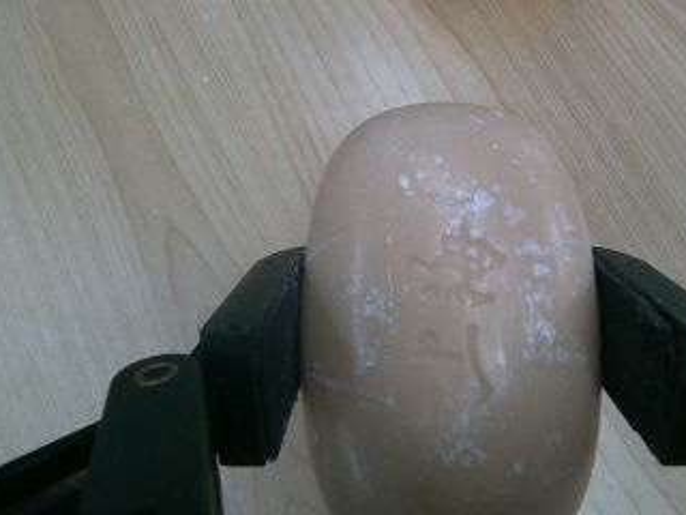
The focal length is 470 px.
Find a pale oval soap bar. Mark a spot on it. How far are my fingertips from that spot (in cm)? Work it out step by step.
Where the fingertips would meet: pixel (445, 284), depth ~ 11.2 cm
Pale oval soap bar: pixel (451, 318), depth ~ 6.8 cm
Ahead = object depth - fingertip depth = 6.8 - 11.2 = -4.4 cm
Right of the fingertips ~ -0.3 cm
Down from the fingertips ~ 0.2 cm
Straight-line distance = sqrt(ahead**2 + right**2 + down**2) = sqrt((-4.4)**2 + (-0.3)**2 + 0.2**2) = 4.4 cm
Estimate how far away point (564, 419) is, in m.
0.07
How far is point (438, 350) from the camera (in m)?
0.07
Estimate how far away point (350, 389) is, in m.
0.07
